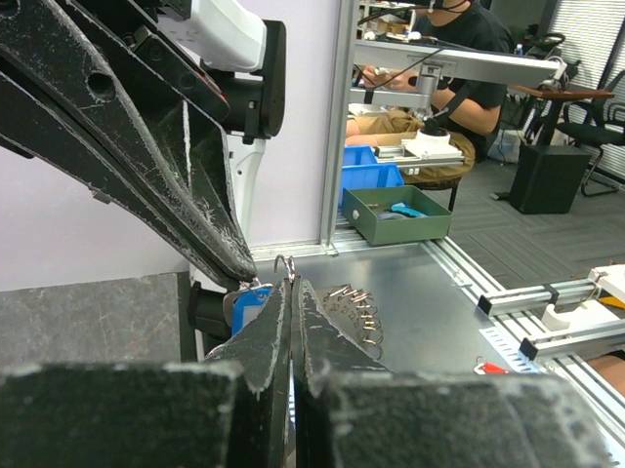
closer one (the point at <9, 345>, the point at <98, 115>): The point at <98, 115>.
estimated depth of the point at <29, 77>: 12.7 cm.
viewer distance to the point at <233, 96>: 47.4 cm.
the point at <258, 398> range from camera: 4.1 cm.
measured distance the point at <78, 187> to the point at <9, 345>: 28.0 cm.
